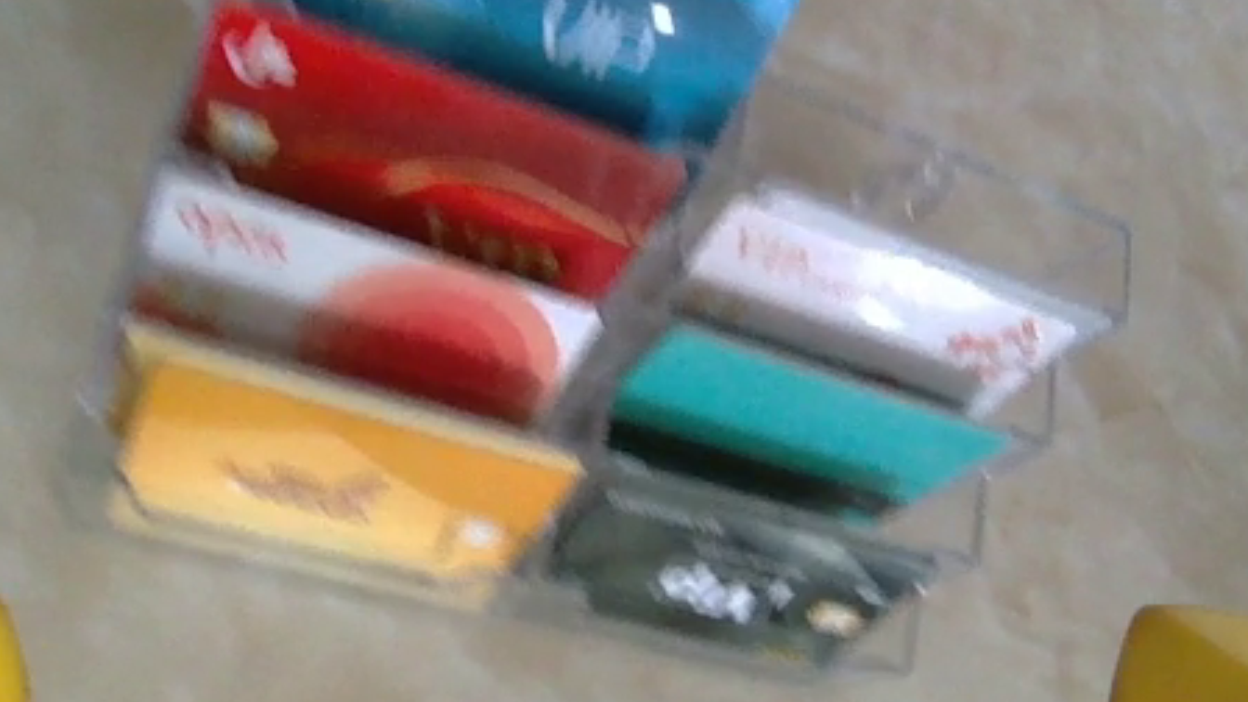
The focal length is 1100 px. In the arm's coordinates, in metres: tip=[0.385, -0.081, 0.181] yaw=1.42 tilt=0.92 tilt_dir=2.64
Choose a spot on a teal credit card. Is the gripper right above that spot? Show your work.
Teal credit card: at (708, 388)
Going straight down, the gripper lands at: (239, 682)
Error right in the image ≈ 0.078 m
Error up in the image ≈ 0.057 m
Image right, in the arm's axes = (cos(yaw), sin(yaw)) = (cos(1.42), sin(1.42)) = (0.150, 0.989)
Image up, in the arm's axes = (-sin(yaw), cos(yaw)) = (-0.989, 0.150)
Move = error right × image right + error up × image up = 0.078 × (0.150, 0.989) + 0.057 × (-0.989, 0.150) = (-0.045, 0.086) m
New position = tip + move = (0.385, -0.081) + (-0.045, 0.086) = (0.340, 0.005) m
Distance to move = √((-0.045)² + 0.086²) = 0.097 m
Lined up (within 0.02 m)? 0.097 ≥ 0.02, so no
